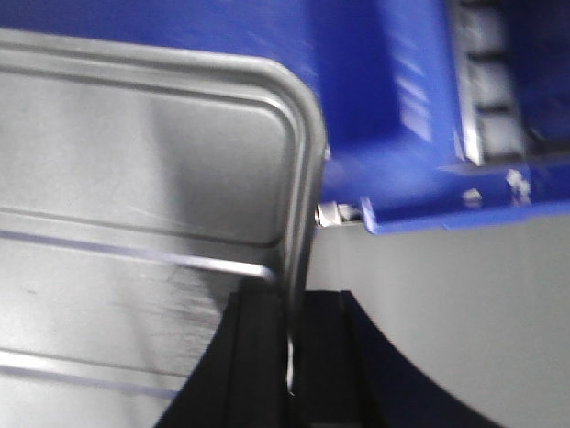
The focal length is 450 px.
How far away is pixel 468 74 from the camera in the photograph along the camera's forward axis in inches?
11.08

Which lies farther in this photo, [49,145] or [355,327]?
[49,145]

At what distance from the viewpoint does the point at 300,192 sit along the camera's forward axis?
4.34 inches

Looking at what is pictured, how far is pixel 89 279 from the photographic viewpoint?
0.116m

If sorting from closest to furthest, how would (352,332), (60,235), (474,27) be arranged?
(352,332) < (60,235) < (474,27)

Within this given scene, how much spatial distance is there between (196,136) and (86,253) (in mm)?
40

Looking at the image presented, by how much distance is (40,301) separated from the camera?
0.391ft

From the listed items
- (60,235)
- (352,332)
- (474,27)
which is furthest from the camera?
(474,27)

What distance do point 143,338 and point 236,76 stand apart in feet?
0.236

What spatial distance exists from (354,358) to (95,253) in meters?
0.068

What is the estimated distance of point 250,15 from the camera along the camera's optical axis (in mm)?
295

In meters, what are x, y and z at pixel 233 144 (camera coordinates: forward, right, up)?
(0.112, -0.013, 0.017)

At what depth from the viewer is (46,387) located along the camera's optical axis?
0.425 ft

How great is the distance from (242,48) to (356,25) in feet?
0.246

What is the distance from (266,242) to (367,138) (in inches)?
7.31

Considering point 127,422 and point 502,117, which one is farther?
point 502,117

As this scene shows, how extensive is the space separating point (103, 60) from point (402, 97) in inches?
8.52

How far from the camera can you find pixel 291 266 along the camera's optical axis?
11.1 centimetres

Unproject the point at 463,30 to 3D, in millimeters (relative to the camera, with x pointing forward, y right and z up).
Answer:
(277, 110, 113)

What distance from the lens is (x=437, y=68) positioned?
284 mm

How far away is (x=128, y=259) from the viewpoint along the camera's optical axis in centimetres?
11.3

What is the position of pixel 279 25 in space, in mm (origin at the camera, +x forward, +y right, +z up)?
(293, -4, 123)

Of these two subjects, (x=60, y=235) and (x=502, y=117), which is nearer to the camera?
(x=60, y=235)
